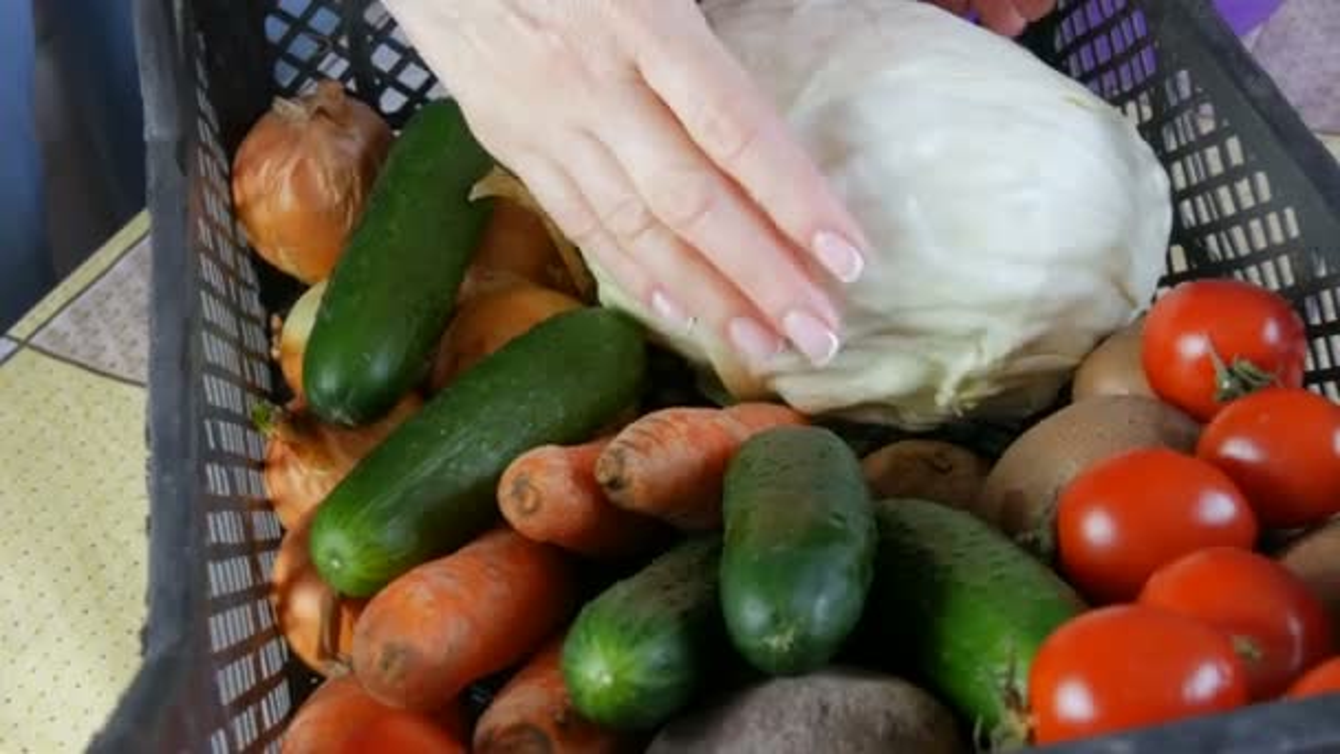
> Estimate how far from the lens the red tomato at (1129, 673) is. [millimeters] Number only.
569
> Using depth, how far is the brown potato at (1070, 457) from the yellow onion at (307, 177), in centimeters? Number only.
33
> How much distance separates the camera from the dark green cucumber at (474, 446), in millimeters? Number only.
751
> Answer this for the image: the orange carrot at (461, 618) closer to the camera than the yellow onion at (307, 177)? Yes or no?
yes
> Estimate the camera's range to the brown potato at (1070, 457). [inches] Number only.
28
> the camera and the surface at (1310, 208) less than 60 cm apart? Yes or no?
no
